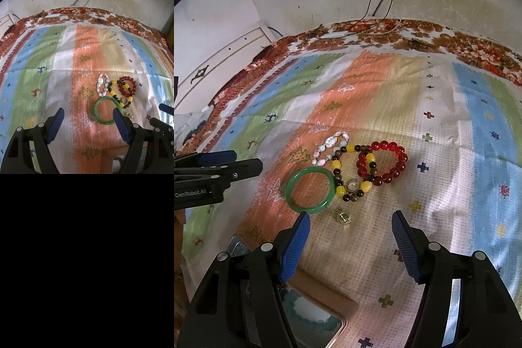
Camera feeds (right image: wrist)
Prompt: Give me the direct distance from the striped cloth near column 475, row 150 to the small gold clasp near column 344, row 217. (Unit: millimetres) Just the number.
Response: 226

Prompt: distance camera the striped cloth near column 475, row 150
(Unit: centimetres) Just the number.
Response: 20.3

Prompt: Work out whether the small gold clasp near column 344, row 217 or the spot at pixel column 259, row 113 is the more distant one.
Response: spot at pixel column 259, row 113

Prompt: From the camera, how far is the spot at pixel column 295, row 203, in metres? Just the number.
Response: 0.220

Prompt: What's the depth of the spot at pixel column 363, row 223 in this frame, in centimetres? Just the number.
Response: 19.1

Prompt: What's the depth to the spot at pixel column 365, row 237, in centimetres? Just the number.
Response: 18.2

